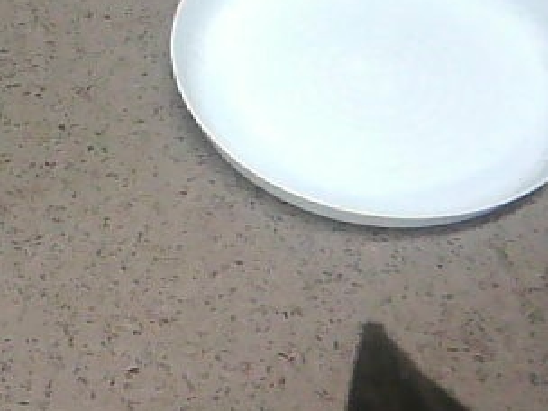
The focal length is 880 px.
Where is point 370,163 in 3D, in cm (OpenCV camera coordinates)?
(3.9, -1.8, 37.5)

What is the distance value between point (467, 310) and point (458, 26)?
15.0 centimetres

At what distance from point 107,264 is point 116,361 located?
0.135 ft

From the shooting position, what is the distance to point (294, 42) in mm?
413

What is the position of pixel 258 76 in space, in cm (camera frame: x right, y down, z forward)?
(-0.7, -5.8, 39.8)

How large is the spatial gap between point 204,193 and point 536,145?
0.456ft

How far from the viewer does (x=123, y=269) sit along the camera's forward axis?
338 mm

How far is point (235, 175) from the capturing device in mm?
369

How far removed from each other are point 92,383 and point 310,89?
0.165 m

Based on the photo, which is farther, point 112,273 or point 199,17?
point 199,17

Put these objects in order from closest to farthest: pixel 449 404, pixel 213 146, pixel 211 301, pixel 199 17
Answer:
1. pixel 449 404
2. pixel 211 301
3. pixel 213 146
4. pixel 199 17

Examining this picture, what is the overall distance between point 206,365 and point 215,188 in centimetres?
7.9

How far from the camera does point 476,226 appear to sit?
0.366 meters

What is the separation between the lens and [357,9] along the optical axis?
42.9 cm

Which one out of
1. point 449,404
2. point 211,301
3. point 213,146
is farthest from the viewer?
point 213,146

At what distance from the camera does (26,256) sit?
1.105 ft

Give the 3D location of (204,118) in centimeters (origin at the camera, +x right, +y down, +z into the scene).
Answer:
(-2.9, -3.6, 36.7)

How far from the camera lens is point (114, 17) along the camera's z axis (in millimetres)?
417

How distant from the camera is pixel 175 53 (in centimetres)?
38.1

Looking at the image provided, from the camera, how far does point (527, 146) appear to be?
1.267 ft

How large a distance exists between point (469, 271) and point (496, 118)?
7.9 centimetres

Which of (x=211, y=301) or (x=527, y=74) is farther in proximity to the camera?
(x=527, y=74)

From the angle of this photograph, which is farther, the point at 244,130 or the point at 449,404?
the point at 244,130
